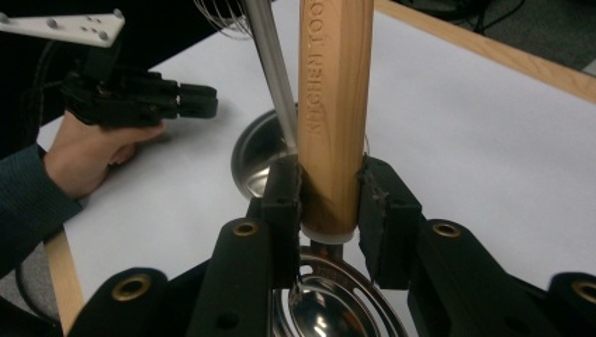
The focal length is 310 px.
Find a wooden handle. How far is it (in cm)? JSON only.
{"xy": [336, 20], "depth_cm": 8.4}
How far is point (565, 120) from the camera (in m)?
0.30
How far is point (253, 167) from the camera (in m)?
0.33
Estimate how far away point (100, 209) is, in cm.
33.3
